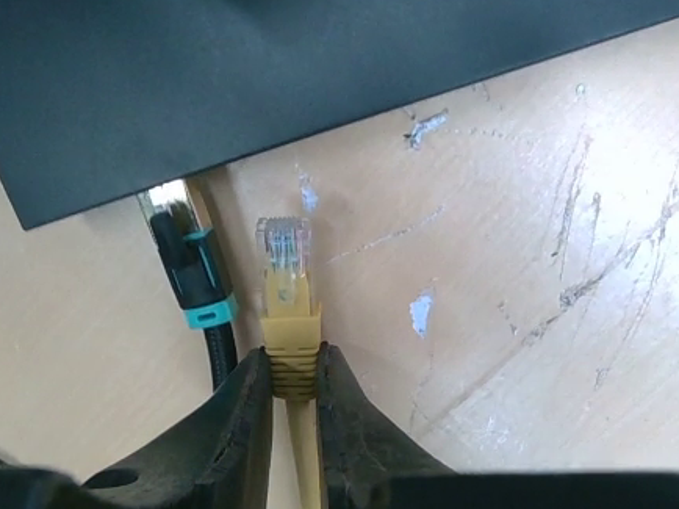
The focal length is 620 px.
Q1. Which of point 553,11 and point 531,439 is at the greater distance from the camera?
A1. Point 531,439.

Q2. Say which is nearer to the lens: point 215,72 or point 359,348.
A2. Point 215,72.

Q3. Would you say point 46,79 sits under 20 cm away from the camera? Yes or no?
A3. Yes.

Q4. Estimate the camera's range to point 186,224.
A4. About 12.9 cm.

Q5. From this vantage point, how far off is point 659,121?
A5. About 13.4 cm.

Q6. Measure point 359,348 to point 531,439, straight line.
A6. About 4.9 cm.

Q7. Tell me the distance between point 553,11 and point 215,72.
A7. About 6.0 cm.

